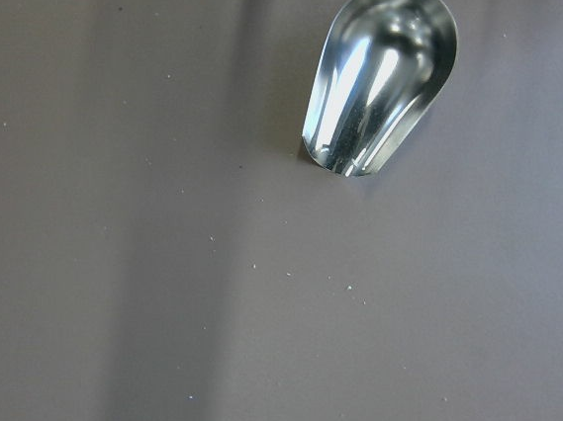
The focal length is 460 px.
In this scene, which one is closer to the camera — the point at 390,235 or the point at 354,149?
the point at 354,149

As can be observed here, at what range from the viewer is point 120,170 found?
38.0 cm

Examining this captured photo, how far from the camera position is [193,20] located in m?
0.384

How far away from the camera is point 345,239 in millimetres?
377

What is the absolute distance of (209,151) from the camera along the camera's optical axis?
1.247 ft

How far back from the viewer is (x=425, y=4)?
322 mm

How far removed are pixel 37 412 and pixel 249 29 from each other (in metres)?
0.363

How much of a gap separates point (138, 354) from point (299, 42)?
0.954 ft

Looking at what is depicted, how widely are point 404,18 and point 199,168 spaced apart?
0.637 ft

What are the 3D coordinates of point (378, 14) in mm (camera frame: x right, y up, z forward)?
(69, 141, 326)

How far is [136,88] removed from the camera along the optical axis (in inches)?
15.03

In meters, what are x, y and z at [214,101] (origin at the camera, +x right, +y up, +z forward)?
(-0.056, 0.092, 0.381)

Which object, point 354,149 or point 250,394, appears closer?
point 354,149

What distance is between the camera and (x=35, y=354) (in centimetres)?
37.6

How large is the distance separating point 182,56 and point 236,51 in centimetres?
4.6

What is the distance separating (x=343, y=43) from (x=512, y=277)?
228 mm

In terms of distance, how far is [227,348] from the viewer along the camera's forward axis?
37.4 centimetres

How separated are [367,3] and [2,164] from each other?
12.62 inches

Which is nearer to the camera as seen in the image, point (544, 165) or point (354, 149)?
point (354, 149)

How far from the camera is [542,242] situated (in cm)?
37.1

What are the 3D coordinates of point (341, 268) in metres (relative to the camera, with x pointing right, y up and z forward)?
(0.050, -0.048, 0.376)
